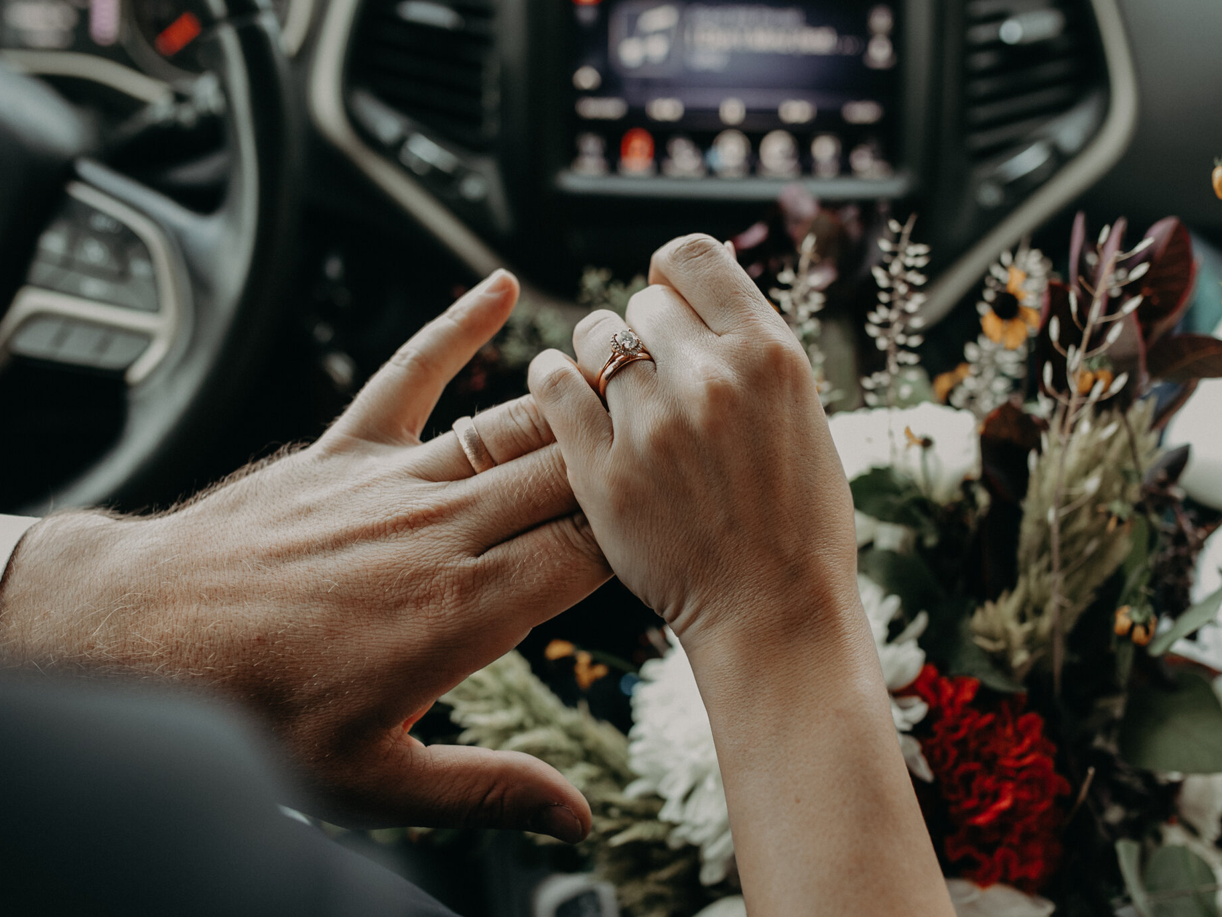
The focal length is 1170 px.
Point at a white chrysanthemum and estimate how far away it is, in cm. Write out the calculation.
Position in the image: (680, 760)
Edge pixels: (670, 633), (713, 884)
Apparent span = √((713 − 670)² + (884 − 633)²) = 255 px
Actual span ≈ 8.6 cm
Depth = focal length × actual span ÷ apparent span = 1170 × 8.6 ÷ 255 = 39.5 cm
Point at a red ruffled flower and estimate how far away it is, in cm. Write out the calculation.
Position in the image: (993, 781)
Edge pixels: (931, 664), (1035, 892)
Apparent span = √((1035 − 931)² + (892 − 664)²) = 251 px
Actual span ≈ 8.1 cm
Depth = focal length × actual span ÷ apparent span = 1170 × 8.1 ÷ 251 = 37.8 cm
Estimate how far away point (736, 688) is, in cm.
31.3
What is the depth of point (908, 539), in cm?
41.8
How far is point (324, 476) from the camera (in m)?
0.43
